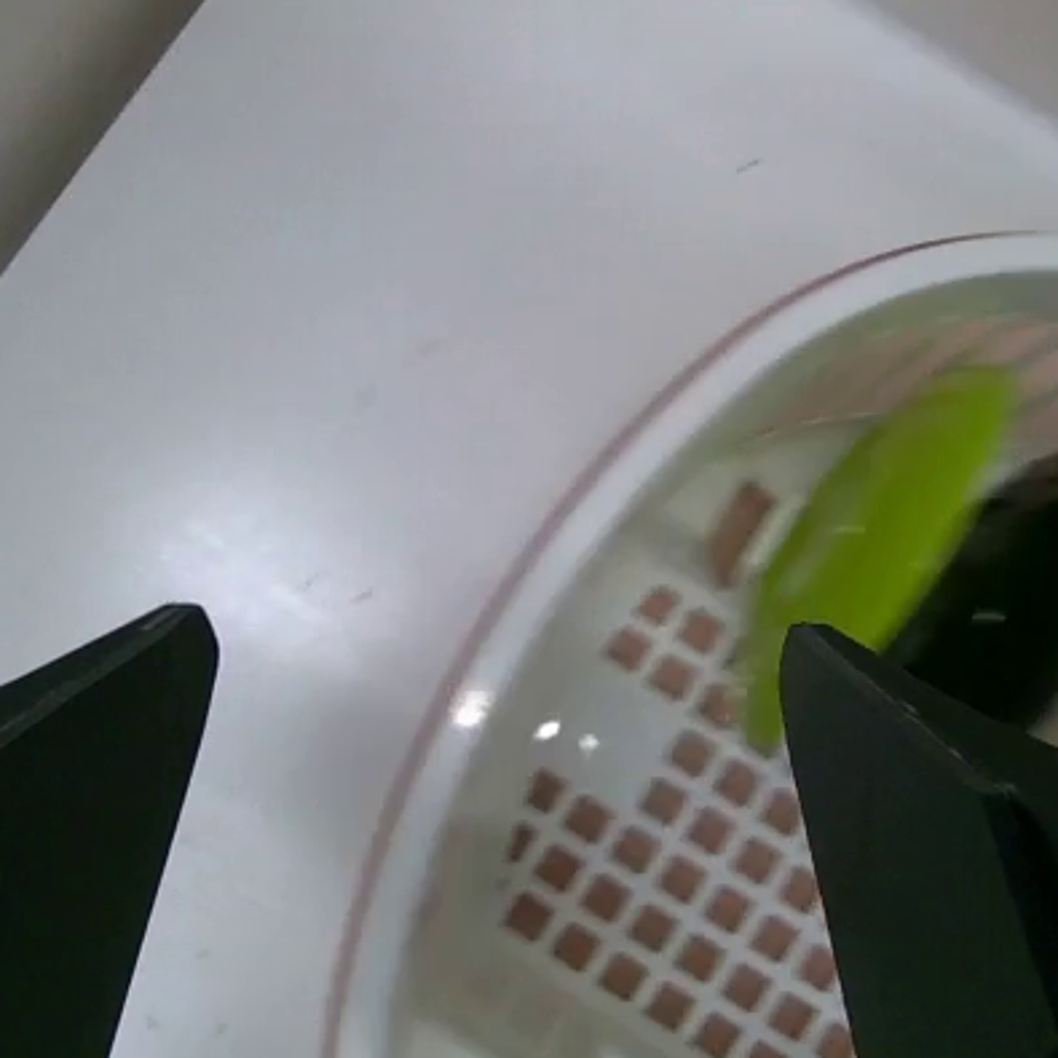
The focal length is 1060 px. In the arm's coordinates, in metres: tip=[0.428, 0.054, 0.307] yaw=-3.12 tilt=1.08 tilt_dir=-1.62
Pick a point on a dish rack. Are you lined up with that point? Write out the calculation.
Dish rack: at (620, 978)
Going straight down, the gripper lands at: (426, 695)
Offset right in the picture ≈ 0.079 m
Offset up in the picture ≈ -0.111 m
Picture right, in the arm's axes = (cos(yaw), sin(yaw)) = (cos(-3.12), sin(-3.12)) = (-1.000, -0.022)
Picture up, in the arm's axes = (-sin(yaw), cos(yaw)) = (0.022, -1.000)
Move = offset right × picture right + offset up × picture up = 0.079 × (-1.000, -0.022) + (-0.111) × (0.022, -1.000) = (-0.081, 0.109) m
New position = tip + move = (0.428, 0.054) + (-0.081, 0.109) = (0.347, 0.163) m
Length of the move = √((-0.081)² + 0.109²) = 0.136 m
Lined up (within 0.02 m)? 0.136 ≥ 0.02, so no
